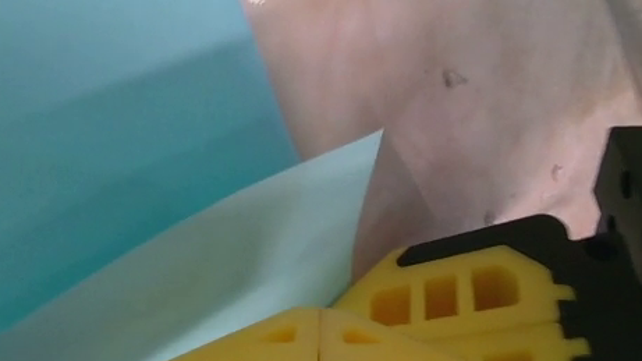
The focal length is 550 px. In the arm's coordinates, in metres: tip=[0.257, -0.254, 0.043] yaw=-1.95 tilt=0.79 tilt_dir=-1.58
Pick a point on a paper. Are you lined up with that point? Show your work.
Paper: at (75, 92)
Spot straight below the gripper: (221, 278)
Offset right in the picture: about -0.026 m
Offset up in the picture: about 0.040 m
Picture right, in the arm's axes = (cos(yaw), sin(yaw)) = (cos(-1.95), sin(-1.95)) = (-0.370, -0.929)
Picture up, in the arm's axes = (-sin(yaw), cos(yaw)) = (0.929, -0.370)
Move = offset right * picture right + offset up * picture up = -0.026 * (-0.370, -0.929) + 0.040 * (0.929, -0.370) = (0.047, 0.009) m
Goal = tip + move = (0.257, -0.254) + (0.047, 0.009) = (0.304, -0.245) m
Length of the move = sqrt(0.047^2 + 0.009^2) = 0.048 m
Lined up (within 0.02 m)? 0.048 >= 0.02, so no
